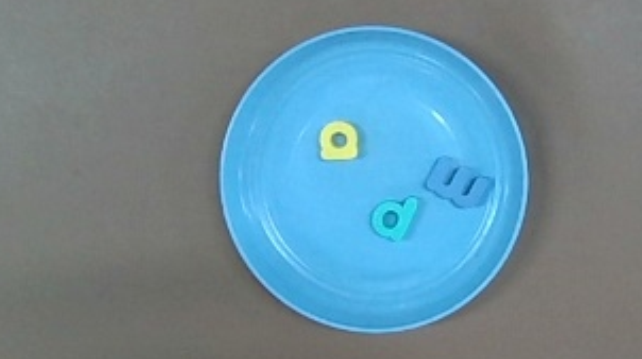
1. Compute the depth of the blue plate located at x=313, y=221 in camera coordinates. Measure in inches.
21.7in
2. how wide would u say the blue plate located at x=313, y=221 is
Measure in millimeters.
197mm
